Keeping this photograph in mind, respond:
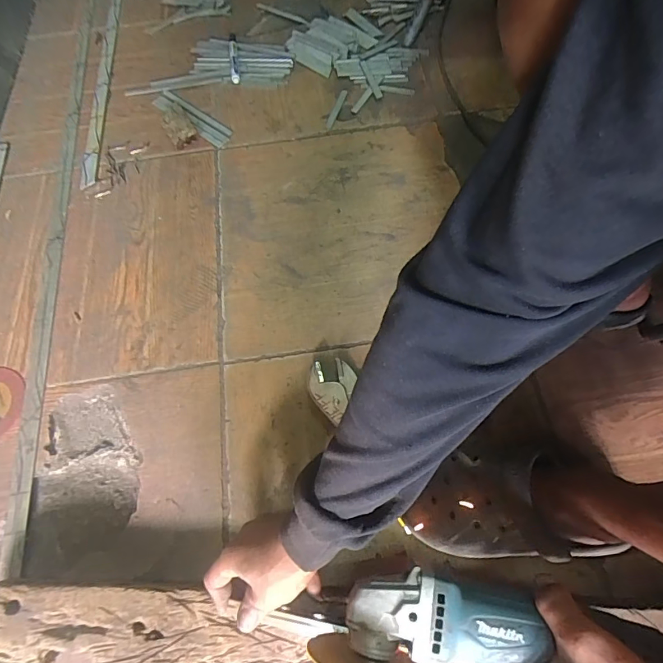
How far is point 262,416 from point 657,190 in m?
0.454

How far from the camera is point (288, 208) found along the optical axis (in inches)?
26.08

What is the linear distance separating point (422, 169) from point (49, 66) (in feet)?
2.641

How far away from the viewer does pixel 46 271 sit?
2.096 feet

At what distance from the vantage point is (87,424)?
1.809ft

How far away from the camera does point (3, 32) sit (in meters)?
0.833

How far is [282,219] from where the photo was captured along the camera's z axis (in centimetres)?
65.7

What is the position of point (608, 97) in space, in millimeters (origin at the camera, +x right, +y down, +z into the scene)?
(112, -95, 162)

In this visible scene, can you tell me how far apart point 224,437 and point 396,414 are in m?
0.321

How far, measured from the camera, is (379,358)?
0.262 meters

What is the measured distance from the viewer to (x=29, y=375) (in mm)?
567

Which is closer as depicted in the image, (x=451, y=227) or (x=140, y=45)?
(x=451, y=227)

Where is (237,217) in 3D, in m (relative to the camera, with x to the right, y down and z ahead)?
(-0.152, -0.185, 0.665)

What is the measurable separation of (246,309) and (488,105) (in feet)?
1.922

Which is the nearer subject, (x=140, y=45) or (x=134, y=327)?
(x=134, y=327)

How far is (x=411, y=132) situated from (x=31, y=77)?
2.534 ft

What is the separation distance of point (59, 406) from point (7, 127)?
1.930 feet

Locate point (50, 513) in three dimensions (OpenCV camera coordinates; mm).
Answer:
(-344, 223, 508)

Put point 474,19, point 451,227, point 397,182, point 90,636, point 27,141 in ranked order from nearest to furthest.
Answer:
point 451,227, point 90,636, point 397,182, point 27,141, point 474,19

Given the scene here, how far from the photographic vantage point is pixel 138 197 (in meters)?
0.691

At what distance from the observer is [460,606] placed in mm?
310

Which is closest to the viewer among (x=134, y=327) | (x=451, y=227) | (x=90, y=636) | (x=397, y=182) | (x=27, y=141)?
(x=451, y=227)
